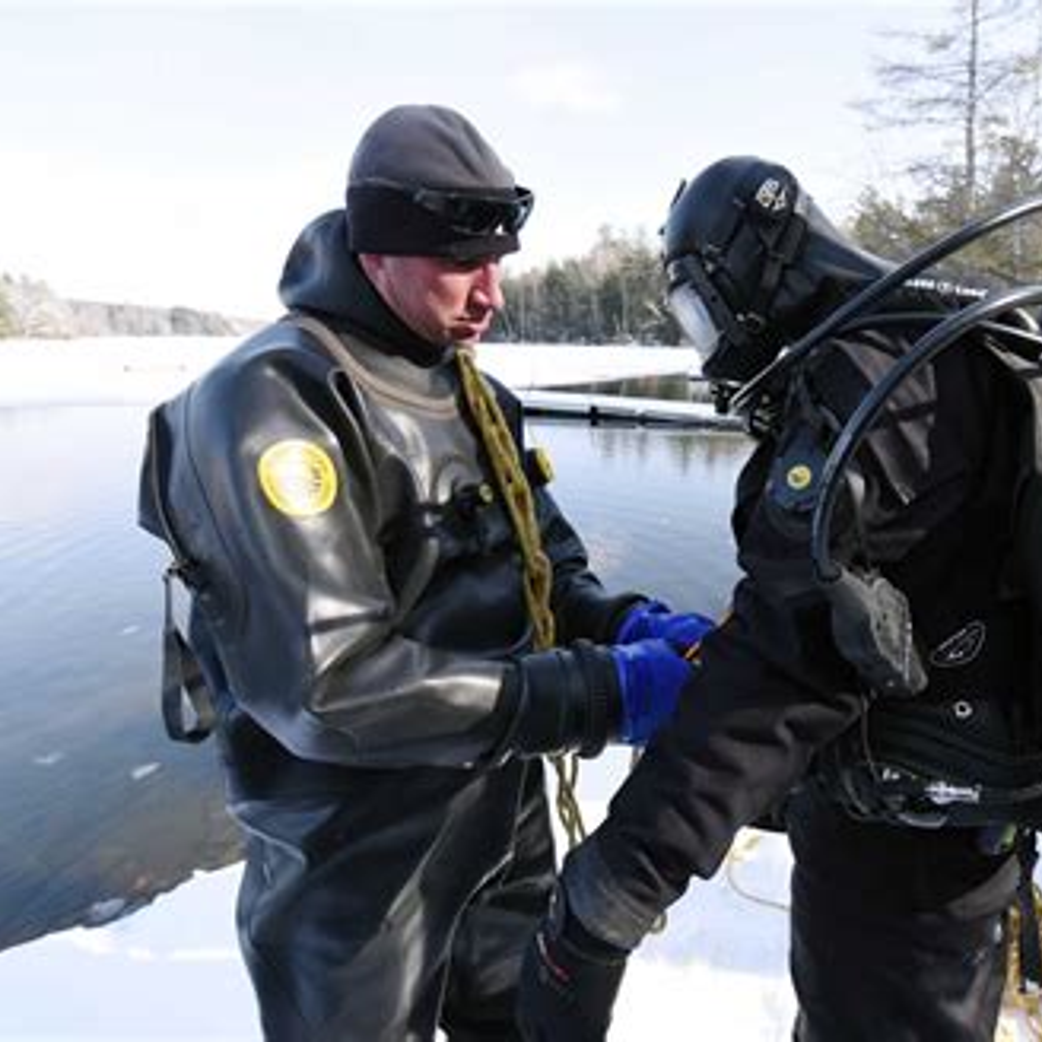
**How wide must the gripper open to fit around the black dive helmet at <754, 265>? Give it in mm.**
~211 mm

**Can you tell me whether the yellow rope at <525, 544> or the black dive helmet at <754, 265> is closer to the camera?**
the black dive helmet

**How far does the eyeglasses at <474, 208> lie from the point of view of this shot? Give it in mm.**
~1075 mm

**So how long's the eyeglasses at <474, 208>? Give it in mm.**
~153 mm

